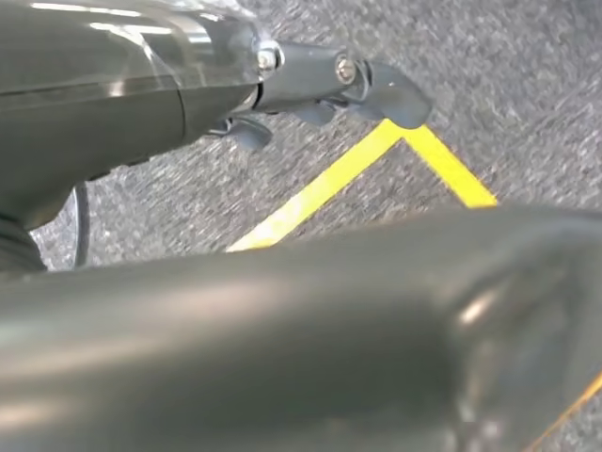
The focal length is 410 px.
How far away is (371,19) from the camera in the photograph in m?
0.805

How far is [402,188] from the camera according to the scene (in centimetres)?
76.7

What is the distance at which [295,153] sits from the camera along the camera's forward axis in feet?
2.510

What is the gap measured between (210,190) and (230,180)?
4.2 cm

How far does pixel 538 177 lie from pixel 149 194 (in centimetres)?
72.7

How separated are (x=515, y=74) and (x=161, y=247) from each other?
756 mm

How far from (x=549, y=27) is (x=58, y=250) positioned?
1.035 m

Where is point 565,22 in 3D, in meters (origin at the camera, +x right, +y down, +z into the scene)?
(0.531, -0.409, 0.811)

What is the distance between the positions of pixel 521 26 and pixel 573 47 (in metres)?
0.109

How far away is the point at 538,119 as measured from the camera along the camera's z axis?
784mm

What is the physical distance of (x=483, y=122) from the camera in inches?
30.84

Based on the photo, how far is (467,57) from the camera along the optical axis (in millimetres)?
803

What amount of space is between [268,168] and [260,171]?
0.057 feet

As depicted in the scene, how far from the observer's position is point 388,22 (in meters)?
0.804

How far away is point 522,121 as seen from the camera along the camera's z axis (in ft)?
2.570

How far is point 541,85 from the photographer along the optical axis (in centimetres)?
79.4

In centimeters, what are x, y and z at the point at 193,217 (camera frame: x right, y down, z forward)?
(-19.5, -1.4, 73.3)

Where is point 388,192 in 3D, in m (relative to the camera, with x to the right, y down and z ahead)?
(0.163, -0.063, 0.764)
